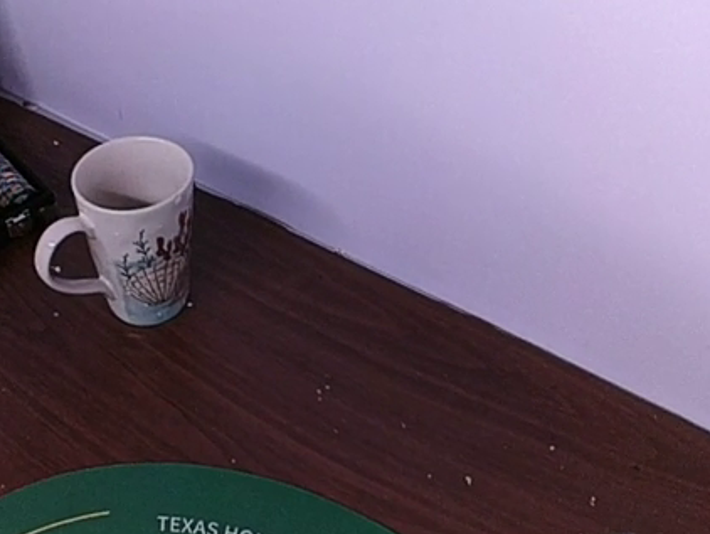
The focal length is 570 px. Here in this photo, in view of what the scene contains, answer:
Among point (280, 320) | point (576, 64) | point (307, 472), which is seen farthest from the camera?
point (280, 320)

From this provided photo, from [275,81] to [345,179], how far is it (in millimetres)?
112

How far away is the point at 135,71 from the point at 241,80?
14.6 cm

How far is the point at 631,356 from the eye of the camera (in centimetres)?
49.3

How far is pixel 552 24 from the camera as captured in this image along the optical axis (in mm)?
364

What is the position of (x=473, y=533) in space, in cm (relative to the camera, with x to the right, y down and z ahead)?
(9.0, 19.9, 39.2)

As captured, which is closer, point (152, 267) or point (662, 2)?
point (662, 2)

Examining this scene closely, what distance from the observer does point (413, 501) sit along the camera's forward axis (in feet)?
1.32

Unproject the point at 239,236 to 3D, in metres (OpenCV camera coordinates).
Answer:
(-0.115, -0.030, 0.562)

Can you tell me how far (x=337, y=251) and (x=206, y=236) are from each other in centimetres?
13.3

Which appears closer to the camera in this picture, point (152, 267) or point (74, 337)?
point (152, 267)

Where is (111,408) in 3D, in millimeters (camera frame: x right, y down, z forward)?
(-189, 110, 410)

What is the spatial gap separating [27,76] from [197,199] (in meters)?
0.34

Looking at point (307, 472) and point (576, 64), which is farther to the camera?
point (307, 472)

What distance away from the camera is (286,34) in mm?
463

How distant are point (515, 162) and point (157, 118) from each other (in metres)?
0.39

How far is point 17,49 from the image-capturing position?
2.080 ft

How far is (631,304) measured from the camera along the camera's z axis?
46.5 cm

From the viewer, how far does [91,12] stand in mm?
542

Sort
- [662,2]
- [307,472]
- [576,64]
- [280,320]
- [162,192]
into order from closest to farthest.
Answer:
[662,2]
[576,64]
[307,472]
[162,192]
[280,320]

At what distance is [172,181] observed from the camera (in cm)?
43.2

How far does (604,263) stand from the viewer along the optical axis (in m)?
0.46

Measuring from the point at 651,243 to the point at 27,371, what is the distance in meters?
0.52
